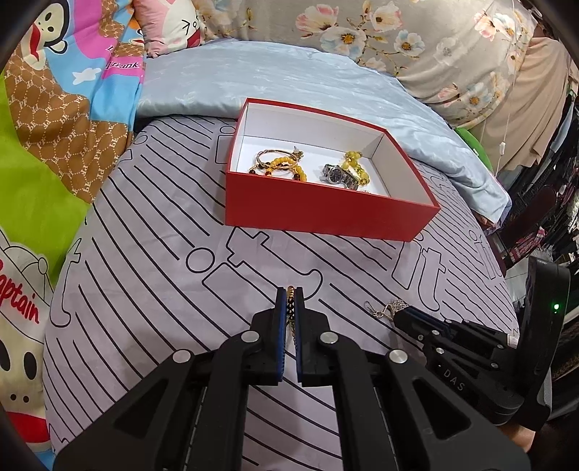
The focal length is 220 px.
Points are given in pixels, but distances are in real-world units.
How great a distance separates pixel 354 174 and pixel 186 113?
292 mm

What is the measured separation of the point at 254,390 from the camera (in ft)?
0.438

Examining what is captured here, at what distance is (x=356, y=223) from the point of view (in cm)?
21.8

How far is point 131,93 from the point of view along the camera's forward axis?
25.9 cm

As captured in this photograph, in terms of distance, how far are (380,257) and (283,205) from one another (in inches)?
4.84

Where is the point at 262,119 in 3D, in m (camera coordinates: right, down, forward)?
(-0.040, -0.170, 0.294)

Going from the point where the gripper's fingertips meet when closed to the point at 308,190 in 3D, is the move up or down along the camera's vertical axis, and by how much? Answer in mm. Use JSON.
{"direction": "up", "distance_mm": 71}

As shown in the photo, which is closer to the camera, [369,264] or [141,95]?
[369,264]

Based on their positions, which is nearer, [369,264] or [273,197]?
[273,197]

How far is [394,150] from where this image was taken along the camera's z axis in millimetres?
297

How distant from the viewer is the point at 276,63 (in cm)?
55.9

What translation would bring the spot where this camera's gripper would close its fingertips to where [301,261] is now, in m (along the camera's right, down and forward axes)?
(0.012, -0.010, 0.076)

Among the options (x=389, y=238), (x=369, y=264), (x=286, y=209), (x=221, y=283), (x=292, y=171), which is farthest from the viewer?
(x=292, y=171)

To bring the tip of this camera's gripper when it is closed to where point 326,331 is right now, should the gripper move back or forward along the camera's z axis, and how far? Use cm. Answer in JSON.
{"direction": "back", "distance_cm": 4.6}

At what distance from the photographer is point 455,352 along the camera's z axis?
108 millimetres

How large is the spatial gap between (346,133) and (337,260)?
216 mm

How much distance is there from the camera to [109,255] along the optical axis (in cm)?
15.6

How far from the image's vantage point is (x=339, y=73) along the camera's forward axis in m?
0.680

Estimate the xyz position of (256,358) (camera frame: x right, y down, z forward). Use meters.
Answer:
(-0.012, 0.044, 0.071)

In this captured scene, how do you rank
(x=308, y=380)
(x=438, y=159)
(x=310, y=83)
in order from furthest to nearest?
(x=310, y=83) → (x=438, y=159) → (x=308, y=380)

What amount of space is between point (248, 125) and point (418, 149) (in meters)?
0.359

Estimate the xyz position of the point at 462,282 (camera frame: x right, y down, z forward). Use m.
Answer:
(0.244, 0.067, 0.240)

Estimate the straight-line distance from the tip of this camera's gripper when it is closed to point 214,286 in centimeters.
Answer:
7.5

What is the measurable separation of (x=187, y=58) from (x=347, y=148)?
1.883ft

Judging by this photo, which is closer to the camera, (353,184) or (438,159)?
(353,184)

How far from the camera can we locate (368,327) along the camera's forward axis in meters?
0.183

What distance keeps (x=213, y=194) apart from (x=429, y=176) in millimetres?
423
